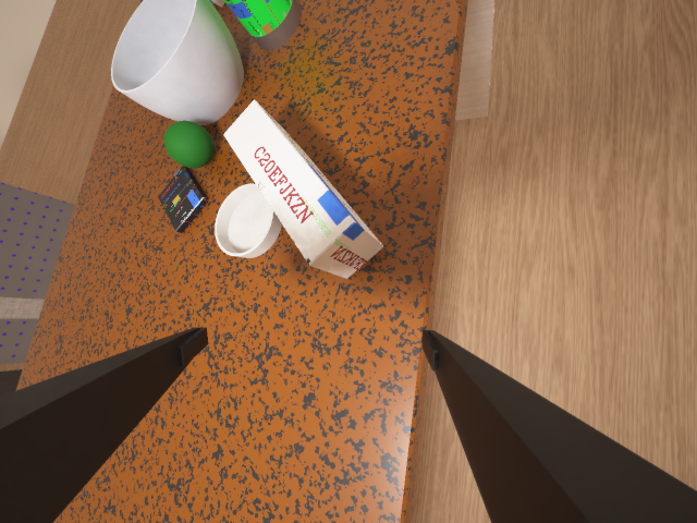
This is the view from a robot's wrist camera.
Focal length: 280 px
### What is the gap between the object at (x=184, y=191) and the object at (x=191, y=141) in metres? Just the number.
0.008

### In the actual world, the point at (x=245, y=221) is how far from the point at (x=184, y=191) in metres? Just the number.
0.092

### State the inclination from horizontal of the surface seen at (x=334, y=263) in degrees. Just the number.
90

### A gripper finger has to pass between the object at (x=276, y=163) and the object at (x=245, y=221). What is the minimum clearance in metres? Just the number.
0.008

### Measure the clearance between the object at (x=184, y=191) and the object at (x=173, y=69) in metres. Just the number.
0.043

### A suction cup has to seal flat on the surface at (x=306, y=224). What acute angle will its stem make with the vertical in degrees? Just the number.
0

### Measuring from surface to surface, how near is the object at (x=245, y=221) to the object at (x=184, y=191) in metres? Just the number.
0.037

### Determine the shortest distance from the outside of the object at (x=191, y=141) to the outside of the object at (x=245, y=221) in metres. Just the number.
0.057

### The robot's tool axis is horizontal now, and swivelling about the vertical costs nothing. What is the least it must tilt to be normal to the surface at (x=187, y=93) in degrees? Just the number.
6

